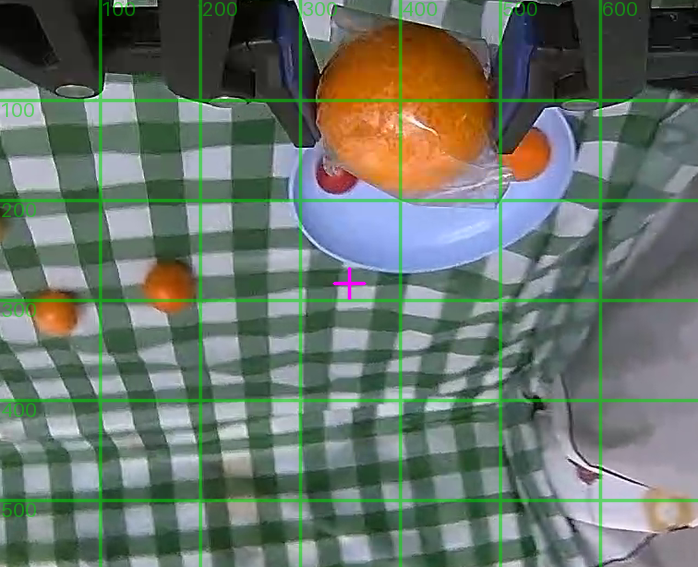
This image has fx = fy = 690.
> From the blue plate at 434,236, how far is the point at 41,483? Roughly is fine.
21 inches
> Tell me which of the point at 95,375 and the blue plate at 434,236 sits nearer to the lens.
the blue plate at 434,236
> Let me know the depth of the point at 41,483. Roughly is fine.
28 inches
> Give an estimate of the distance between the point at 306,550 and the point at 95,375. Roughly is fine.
12 inches
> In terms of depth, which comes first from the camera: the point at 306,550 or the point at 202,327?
the point at 202,327
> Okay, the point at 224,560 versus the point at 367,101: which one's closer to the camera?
the point at 367,101
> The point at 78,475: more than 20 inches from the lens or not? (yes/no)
yes
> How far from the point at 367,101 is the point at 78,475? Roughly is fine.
29 inches
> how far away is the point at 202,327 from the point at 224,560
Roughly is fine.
12 inches
